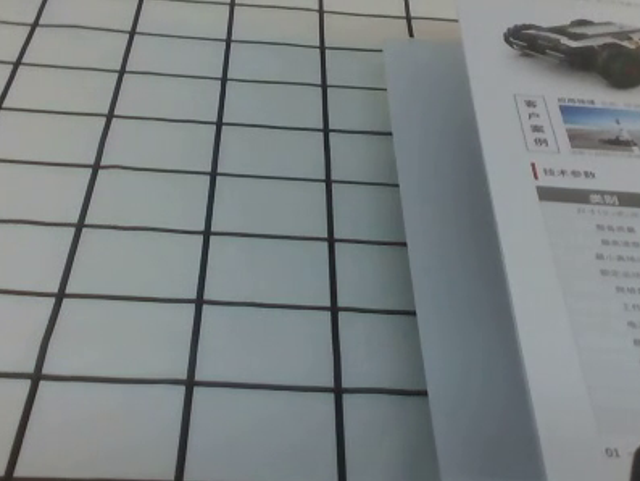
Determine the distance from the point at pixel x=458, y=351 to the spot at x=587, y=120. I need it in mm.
92 mm
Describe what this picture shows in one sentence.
A printed brochure page with Chinese text and a picture of a dark wheeled vehicle lies at the right, over a pale surface marked with a grid of black lines.
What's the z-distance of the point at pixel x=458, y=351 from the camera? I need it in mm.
337 mm
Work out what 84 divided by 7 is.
84 divided by 7 is 12.
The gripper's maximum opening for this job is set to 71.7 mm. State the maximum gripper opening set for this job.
71.7 mm
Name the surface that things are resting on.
They rest on a pale surface with a grid of black lines.
